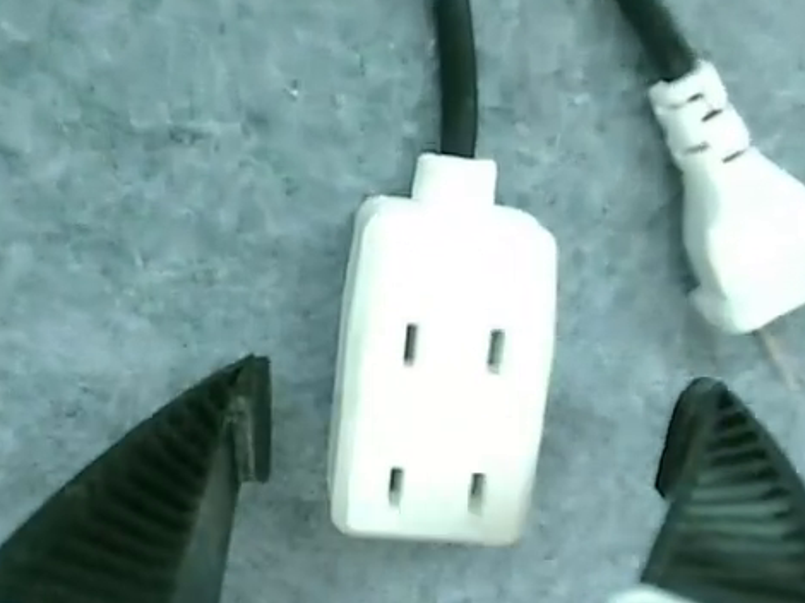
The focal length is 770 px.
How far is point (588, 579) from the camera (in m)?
0.154
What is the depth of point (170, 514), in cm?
8.8
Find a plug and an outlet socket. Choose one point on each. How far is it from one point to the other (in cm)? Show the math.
Plug: pixel (759, 235), depth ≈ 12.2 cm
Outlet socket: pixel (444, 364), depth ≈ 11.5 cm
Gap across the image ≈ 5.4 cm
Depth gap = 12.2 − 11.5 = 0.7 cm
Total distance = √(gap across the image² + depth gap²) = √(5.4² + 0.7²) = 5.4 cm
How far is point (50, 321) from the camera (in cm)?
13.2
